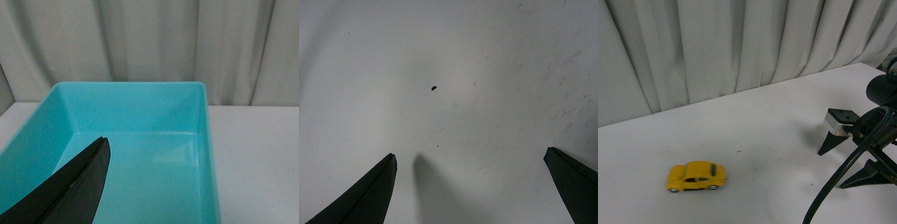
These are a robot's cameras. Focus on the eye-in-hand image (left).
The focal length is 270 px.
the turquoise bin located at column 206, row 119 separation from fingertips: 248mm
